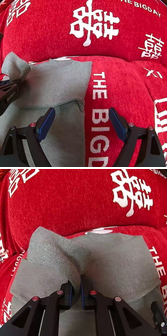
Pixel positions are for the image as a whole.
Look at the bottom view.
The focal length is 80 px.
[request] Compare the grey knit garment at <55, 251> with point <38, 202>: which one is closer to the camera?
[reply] grey knit garment at <55, 251>
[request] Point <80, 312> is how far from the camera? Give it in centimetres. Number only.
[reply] 11.6
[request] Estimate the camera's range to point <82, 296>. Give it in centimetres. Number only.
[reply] 7.1
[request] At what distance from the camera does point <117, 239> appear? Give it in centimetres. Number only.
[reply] 21.8
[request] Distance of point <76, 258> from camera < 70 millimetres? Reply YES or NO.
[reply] NO
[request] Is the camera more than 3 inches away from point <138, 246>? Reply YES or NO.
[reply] YES
